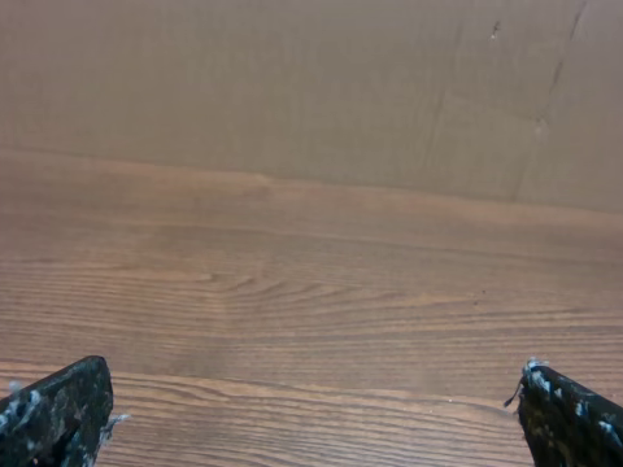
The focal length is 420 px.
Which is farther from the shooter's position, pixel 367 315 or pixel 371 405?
pixel 367 315

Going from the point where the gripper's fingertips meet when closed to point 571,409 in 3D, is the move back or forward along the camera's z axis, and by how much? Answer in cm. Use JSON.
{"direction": "back", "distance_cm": 2.0}

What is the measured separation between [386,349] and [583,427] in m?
0.27

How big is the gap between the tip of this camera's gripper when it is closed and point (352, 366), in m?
0.24

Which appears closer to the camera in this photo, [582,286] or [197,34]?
[582,286]

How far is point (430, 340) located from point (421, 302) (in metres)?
0.05

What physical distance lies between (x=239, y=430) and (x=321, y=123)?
42.8 centimetres

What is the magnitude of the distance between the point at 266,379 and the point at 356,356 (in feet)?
0.24

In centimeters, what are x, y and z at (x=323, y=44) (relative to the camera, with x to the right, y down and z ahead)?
(1.6, -24.3, 54.1)

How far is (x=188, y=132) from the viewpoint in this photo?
1.965 ft

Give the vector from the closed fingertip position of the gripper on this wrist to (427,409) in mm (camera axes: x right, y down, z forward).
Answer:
(80, 89, 196)

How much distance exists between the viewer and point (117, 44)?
21.59 inches

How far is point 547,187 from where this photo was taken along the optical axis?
2.032ft

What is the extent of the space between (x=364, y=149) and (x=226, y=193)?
0.668 feet

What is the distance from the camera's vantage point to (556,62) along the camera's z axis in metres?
0.54

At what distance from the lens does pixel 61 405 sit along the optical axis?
0.08m

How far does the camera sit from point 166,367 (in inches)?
11.87

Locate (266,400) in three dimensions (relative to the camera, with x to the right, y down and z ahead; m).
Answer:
(-0.030, 0.113, 0.286)

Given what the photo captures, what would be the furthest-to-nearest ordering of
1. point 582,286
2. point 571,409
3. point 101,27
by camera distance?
point 101,27, point 582,286, point 571,409

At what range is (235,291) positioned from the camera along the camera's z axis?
38.4cm

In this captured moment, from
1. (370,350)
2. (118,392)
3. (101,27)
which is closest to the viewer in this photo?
(118,392)

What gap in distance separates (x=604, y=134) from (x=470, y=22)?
25.4 cm

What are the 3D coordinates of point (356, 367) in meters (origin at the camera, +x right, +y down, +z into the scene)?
(0.034, 0.102, 0.319)

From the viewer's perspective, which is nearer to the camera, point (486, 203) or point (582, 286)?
point (582, 286)

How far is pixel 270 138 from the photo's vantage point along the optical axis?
0.60 meters

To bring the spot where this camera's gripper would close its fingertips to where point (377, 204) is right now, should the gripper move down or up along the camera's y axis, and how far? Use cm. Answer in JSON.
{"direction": "up", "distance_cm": 7.3}

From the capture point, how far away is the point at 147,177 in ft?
1.90
